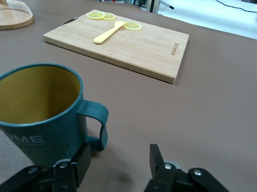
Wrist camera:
> what is distance of point x=199, y=49 to the camera
Use millimetres. A rough figure will do. Number only.
444
> Depth order question: does the cup seen at x=36, y=116 come after point x=110, y=43 going away from the camera? Write 1 for yes and 0 for no.
0
> From this vantage point, how far off is point x=103, y=65, in millimetres? A rough figure will do. Number only.
342
> Say how far point x=236, y=155 is from the cup seen at x=36, y=116. Use millimetres. A rough figure will do. Number only.
282
> What depth does the camera see point x=236, y=155 at, in millimetres? A rough figure will do. Number only.
223
